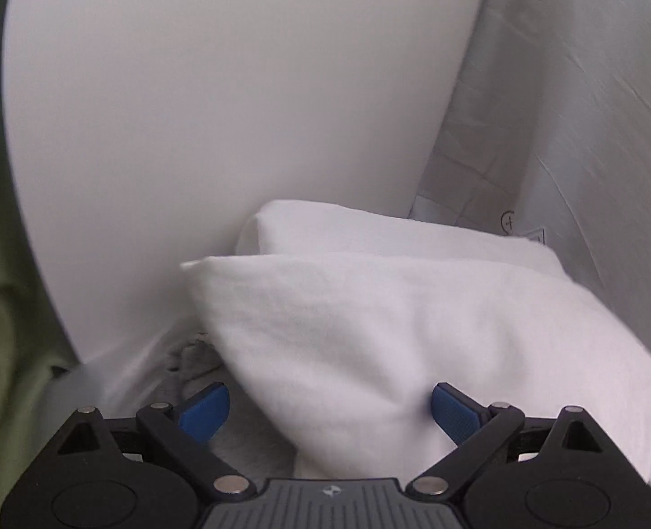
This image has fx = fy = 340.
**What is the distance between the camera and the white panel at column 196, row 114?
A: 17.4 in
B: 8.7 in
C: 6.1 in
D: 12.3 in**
C: 6.1 in

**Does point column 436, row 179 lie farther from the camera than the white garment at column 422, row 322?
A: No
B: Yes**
B: Yes

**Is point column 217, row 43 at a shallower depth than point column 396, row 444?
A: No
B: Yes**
A: No

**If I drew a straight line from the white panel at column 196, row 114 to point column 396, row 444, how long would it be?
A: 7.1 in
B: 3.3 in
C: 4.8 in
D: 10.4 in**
A: 7.1 in

